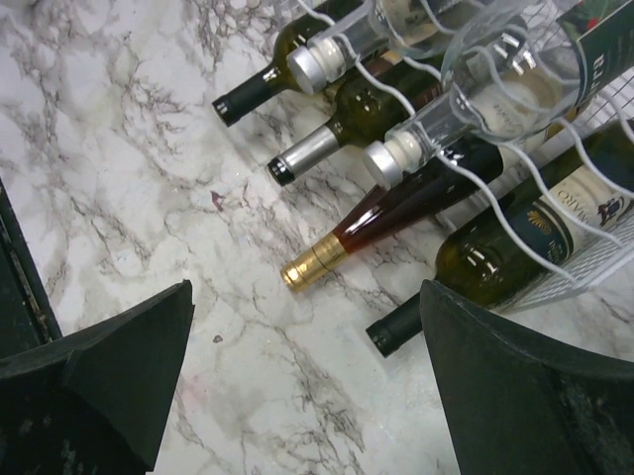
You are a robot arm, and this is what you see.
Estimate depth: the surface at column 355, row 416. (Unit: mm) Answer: 353 mm
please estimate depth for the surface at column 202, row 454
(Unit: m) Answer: 0.356 m
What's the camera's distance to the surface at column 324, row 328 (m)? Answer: 0.377 m
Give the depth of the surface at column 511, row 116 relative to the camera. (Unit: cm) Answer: 24.7 cm
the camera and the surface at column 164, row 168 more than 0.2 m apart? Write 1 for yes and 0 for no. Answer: 1
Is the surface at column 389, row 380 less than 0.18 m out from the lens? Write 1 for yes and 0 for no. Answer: 0
